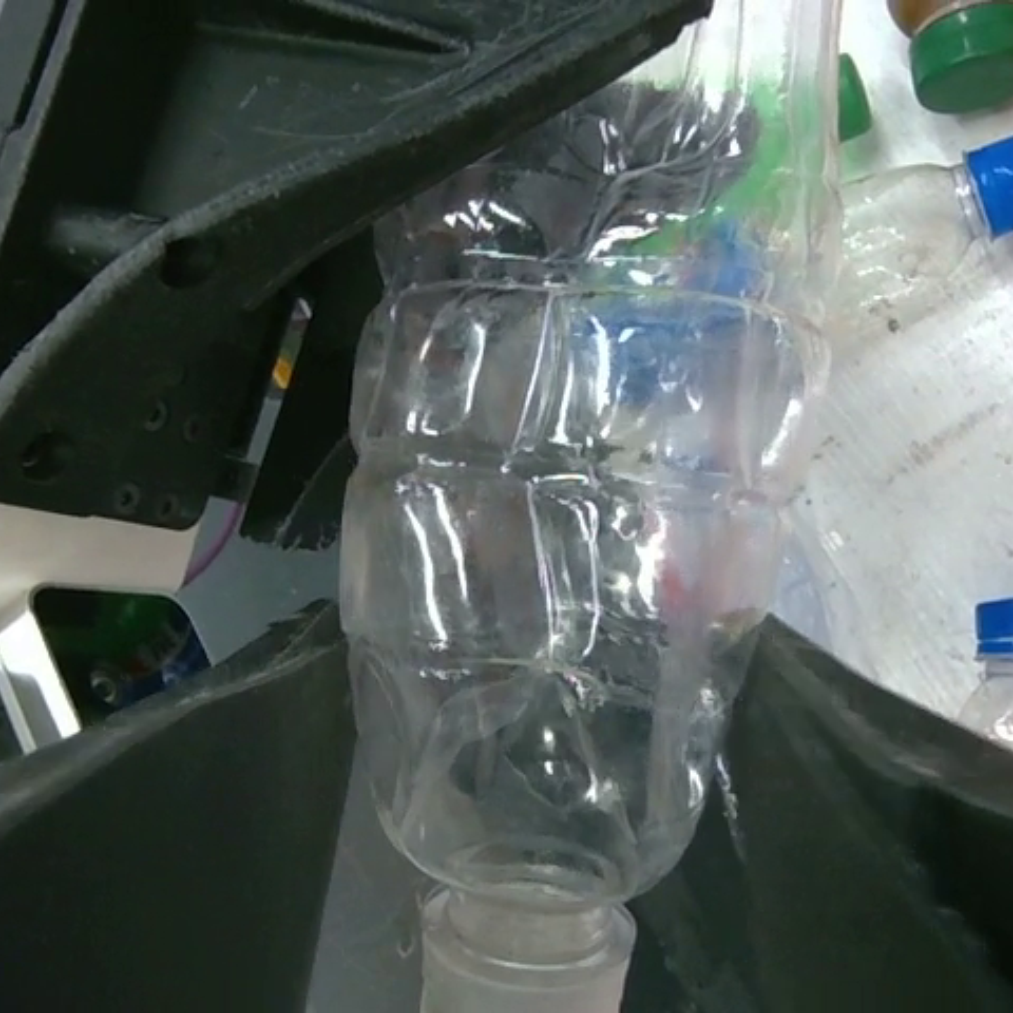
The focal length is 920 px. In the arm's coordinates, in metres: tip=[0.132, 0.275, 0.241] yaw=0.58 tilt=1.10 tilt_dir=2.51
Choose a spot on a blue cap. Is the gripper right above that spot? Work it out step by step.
Blue cap: pixel (999, 167)
Spot straight below the gripper: (536, 617)
Error right in the picture ≈ 0.047 m
Error up in the picture ≈ 0.143 m
Picture right, in the arm's axes = (cos(yaw), sin(yaw)) = (cos(0.58), sin(0.58)) = (0.836, 0.548)
Picture up, in the arm's axes = (-sin(yaw), cos(yaw)) = (-0.548, 0.836)
Move = error right × picture right + error up × picture up = 0.047 × (0.836, 0.548) + 0.143 × (-0.548, 0.836) = (-0.039, 0.145) m
Target = tip + move = (0.132, 0.275) + (-0.039, 0.145) = (0.093, 0.420) m
Distance to move = √((-0.039)² + 0.145²) = 0.150 m
Lined up (within 0.02 m)? 0.150 ≥ 0.02, so no
